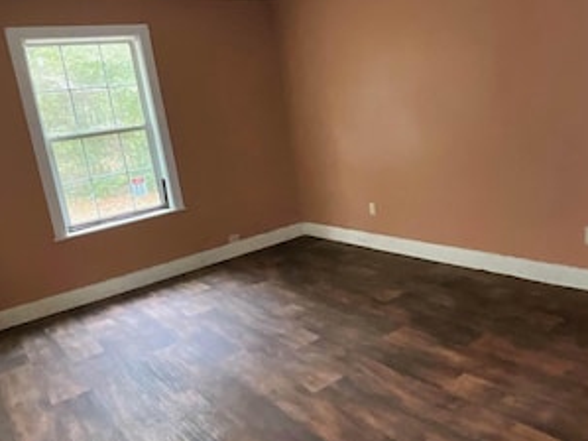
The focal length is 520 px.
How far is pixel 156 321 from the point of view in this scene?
3832mm

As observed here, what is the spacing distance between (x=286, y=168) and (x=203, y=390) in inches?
123

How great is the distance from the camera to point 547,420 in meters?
2.07

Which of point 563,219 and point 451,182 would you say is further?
point 451,182

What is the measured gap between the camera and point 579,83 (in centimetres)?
291

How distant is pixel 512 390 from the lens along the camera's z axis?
230cm

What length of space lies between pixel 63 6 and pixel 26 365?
8.86ft

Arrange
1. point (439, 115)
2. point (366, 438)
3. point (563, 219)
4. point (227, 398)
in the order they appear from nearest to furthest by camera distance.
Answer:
point (366, 438) < point (227, 398) < point (563, 219) < point (439, 115)

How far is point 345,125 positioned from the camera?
4737 mm

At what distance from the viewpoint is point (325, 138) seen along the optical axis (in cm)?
503

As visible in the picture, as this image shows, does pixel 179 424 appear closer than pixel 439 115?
Yes

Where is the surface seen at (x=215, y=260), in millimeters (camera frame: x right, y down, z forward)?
(-736, 390, 5117)

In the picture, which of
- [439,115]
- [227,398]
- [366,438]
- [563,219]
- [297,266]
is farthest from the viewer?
[297,266]

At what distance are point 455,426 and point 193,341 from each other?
182 centimetres

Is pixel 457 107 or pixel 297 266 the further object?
pixel 297 266

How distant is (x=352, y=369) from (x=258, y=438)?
0.66 metres

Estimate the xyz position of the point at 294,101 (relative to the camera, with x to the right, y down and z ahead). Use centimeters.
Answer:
(2, -120, 528)

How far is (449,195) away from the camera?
3.92 m

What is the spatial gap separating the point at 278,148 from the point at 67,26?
7.08 feet

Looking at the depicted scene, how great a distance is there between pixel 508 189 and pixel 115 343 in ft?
9.29

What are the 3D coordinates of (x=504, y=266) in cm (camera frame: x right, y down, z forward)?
(151, 33, 363)

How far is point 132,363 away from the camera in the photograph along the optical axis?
3.21 m

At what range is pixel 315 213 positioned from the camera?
5.48 m
